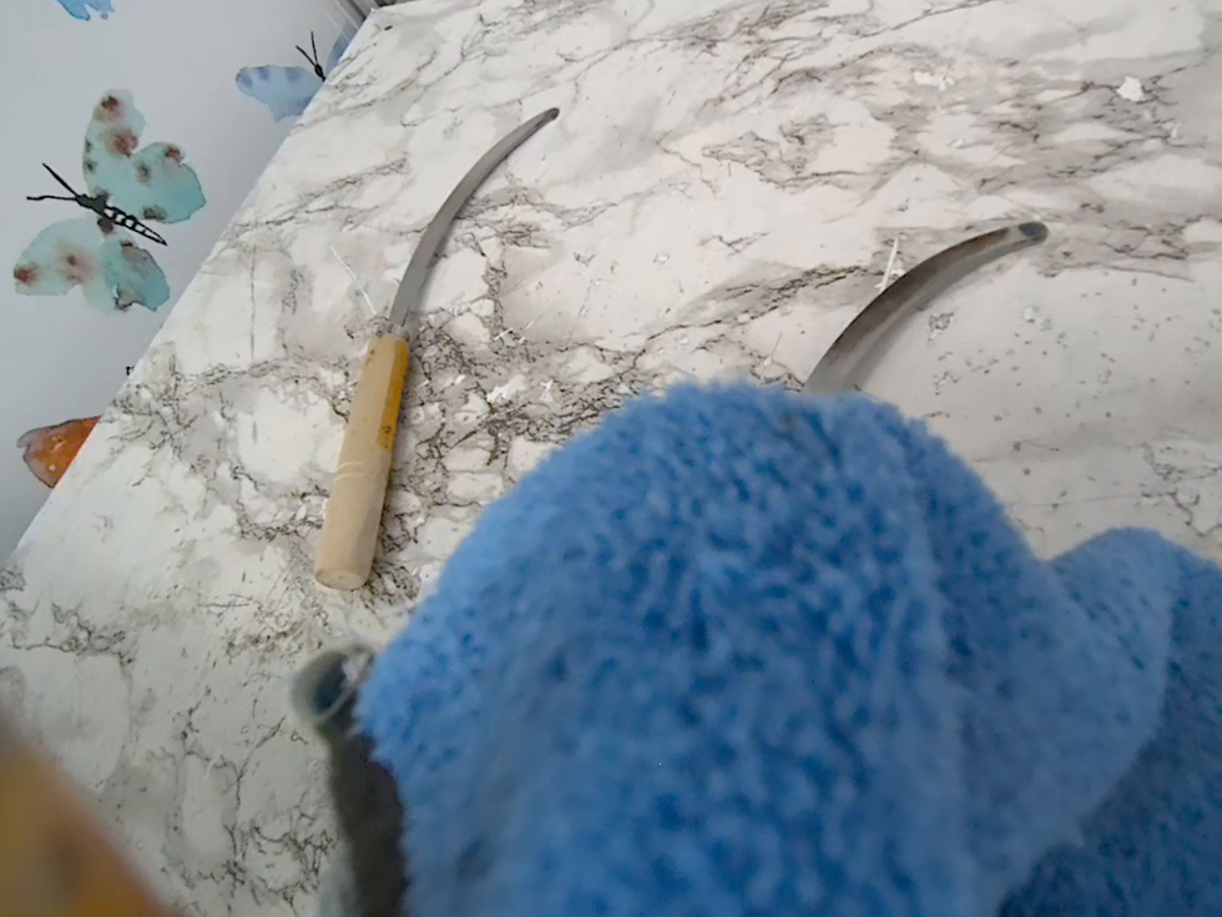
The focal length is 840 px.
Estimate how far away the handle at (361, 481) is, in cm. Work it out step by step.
Actual size ≈ 12.6 cm
Edges: (336, 589), (397, 336)
Size in the image = √((397 - 336)² + (589 - 336)²) = 260 px
Distance from the camera = focal length · actual size / size in the image = 840 · 12.6 / 260 = 40.7 cm
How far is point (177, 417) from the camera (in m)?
0.519
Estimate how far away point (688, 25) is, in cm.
48.2
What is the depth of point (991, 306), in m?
0.309
